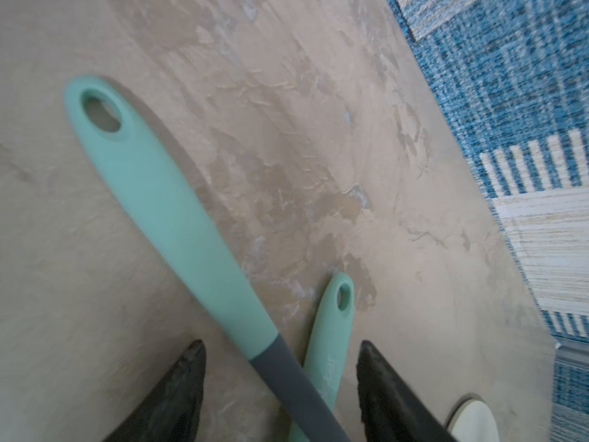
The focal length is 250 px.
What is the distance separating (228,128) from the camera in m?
0.115

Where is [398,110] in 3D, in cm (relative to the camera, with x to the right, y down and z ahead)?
(8.2, -8.3, 20.4)

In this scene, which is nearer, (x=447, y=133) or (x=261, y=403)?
(x=261, y=403)

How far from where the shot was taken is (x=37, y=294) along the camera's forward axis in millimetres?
73

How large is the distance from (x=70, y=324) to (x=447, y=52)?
1.073 ft

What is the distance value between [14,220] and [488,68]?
33.9cm

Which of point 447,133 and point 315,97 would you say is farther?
point 447,133

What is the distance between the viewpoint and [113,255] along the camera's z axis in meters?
0.086

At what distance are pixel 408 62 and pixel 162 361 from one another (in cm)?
26.3

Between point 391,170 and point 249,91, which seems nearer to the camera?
point 249,91

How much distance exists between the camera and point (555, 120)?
24.5cm

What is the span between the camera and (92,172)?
83 mm

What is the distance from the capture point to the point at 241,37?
122 mm

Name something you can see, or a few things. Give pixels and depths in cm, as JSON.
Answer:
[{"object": "counter", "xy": [315, 152], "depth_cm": 14.7}, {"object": "grey-stemmed skimmer", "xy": [169, 214], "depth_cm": 8.4}]

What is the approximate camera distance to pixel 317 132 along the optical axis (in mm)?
149

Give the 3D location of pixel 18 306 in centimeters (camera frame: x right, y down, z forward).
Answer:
(-8.3, 2.4, 7.0)

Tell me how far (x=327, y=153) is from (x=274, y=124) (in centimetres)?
3.9

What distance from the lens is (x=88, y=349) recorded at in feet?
0.262
